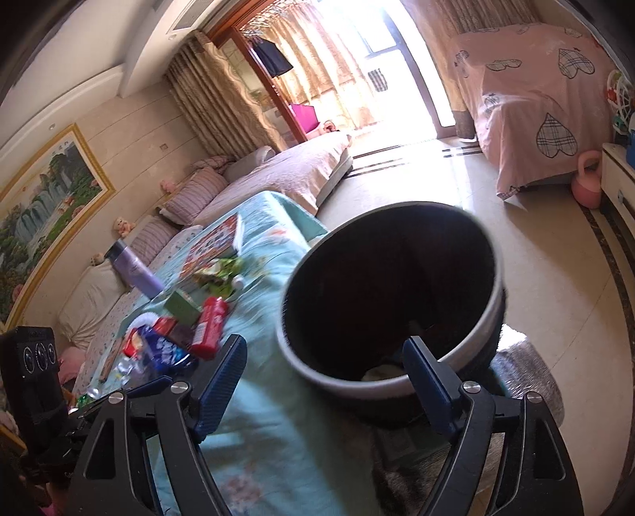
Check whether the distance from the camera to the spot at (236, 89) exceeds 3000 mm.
no

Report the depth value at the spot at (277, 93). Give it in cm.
~195.4 cm

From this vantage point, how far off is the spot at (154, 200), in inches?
~85.1 in

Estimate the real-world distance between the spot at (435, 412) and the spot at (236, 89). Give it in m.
~2.733 m

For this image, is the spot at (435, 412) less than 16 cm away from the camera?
yes

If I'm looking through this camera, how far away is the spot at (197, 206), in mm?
~2049 mm

